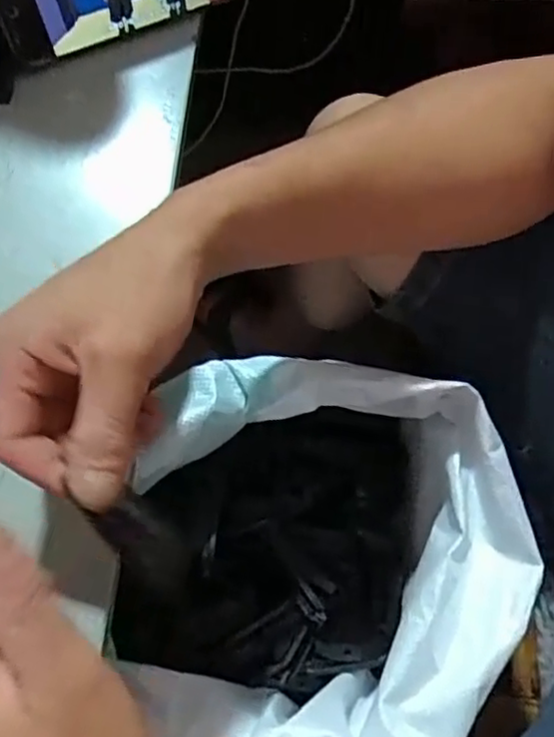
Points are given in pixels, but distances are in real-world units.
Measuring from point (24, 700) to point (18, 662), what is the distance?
0.46 inches

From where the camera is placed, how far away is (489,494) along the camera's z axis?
428 millimetres

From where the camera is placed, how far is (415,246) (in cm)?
36.6

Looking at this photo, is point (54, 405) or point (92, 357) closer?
point (92, 357)

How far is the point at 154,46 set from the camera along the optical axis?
0.408m

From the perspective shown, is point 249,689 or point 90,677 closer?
point 90,677

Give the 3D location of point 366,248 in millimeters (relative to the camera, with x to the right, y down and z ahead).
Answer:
(50, -67, 362)

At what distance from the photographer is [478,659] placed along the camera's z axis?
410 millimetres

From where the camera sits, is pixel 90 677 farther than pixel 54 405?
No

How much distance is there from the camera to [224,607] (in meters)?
0.465

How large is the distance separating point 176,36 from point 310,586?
382 millimetres

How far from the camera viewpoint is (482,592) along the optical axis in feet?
1.408

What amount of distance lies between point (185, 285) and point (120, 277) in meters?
0.028

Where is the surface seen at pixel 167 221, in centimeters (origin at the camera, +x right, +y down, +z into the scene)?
(-4.9, -6.6, 28.7)

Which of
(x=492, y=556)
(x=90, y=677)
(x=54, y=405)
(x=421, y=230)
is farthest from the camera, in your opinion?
(x=492, y=556)

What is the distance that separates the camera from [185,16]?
41.0 centimetres

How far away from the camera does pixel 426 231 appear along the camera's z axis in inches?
14.02

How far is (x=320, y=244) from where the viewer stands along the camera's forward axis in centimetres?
34.6

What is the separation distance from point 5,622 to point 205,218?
0.576ft

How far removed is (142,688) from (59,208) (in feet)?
0.983

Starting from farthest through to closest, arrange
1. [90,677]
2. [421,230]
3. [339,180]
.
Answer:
1. [421,230]
2. [339,180]
3. [90,677]

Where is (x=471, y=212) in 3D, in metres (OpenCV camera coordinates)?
(0.104, -0.084, 0.348)

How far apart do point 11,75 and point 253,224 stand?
211 millimetres
